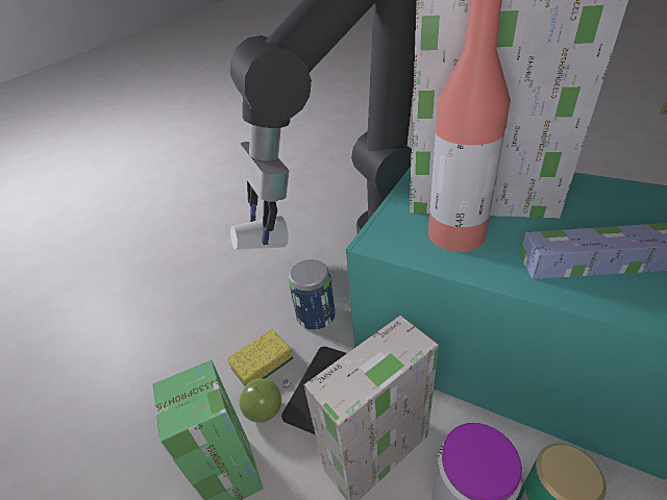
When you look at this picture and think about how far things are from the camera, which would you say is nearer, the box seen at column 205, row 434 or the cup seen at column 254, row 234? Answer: The box seen at column 205, row 434 and the cup seen at column 254, row 234 differ in depth, and the closer of them is the box.
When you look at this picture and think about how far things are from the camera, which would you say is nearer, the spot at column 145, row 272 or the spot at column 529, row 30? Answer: The spot at column 145, row 272 and the spot at column 529, row 30 differ in depth, and the closer of them is the spot at column 529, row 30.
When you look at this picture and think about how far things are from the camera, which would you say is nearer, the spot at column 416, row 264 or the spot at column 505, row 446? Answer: The spot at column 416, row 264 and the spot at column 505, row 446 differ in depth, and the closer of them is the spot at column 505, row 446.
